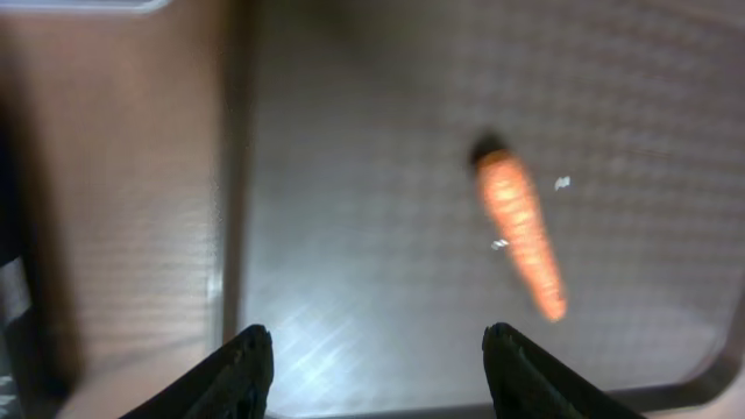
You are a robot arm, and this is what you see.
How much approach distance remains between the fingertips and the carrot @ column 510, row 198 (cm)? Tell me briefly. Around 11.1 centimeters forward.
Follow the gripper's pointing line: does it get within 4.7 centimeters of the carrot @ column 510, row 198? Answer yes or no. No.
